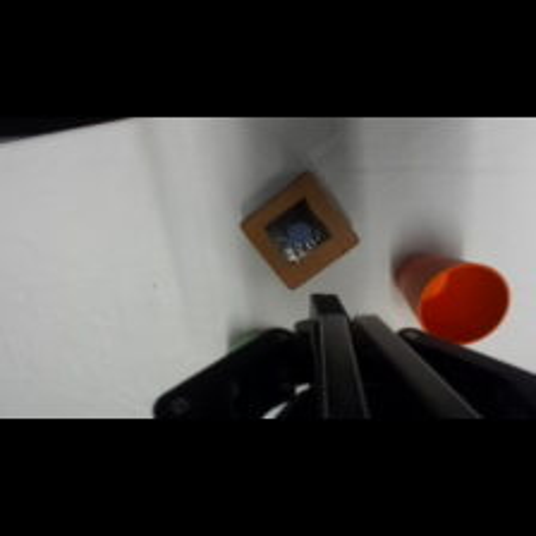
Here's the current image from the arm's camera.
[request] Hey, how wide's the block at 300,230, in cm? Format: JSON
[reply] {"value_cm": 8.6}
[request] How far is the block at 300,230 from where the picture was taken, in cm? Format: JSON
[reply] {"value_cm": 29.3}
